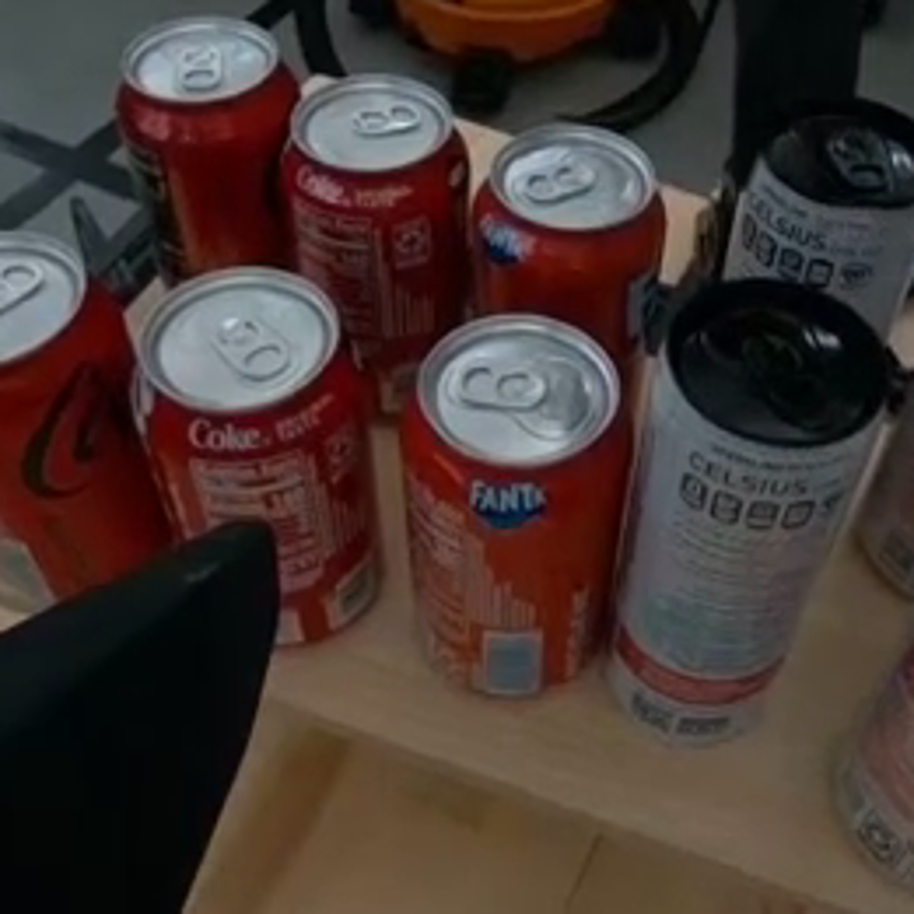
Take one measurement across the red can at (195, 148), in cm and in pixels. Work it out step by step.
Actual size ≈ 5.6 cm
Edges: (131, 159), (286, 133)
Apparent size = √((286 − 131)² + (159 − 133)²) = 157 px
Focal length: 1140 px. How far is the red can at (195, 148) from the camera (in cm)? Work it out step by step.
Distance = focal length × actual size / apparent size = 1140 × 5.6 / 157 = 40.7 cm
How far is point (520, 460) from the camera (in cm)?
29.2
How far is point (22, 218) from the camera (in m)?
1.947
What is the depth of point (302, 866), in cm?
47.3
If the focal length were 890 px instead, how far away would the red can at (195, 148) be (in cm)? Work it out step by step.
Distance = focal length × actual size / apparent size = 890 × 5.6 / 157 = 31.7 cm
